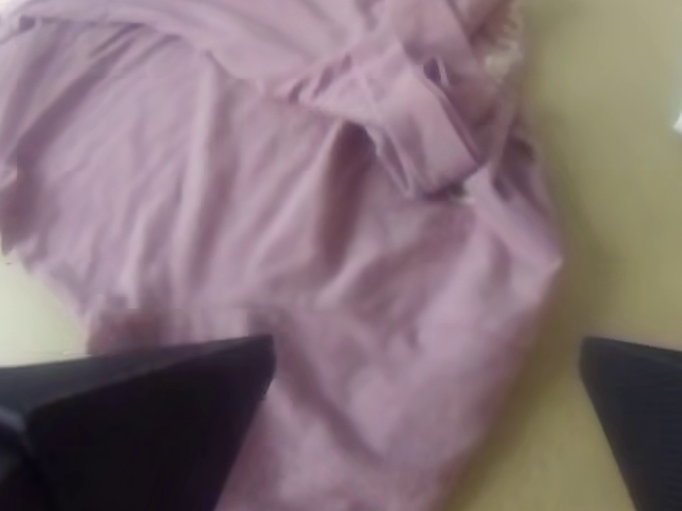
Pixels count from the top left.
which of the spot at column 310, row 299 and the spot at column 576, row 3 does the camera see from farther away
The spot at column 576, row 3
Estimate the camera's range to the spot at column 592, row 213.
About 0.203 metres
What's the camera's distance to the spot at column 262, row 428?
About 0.180 metres
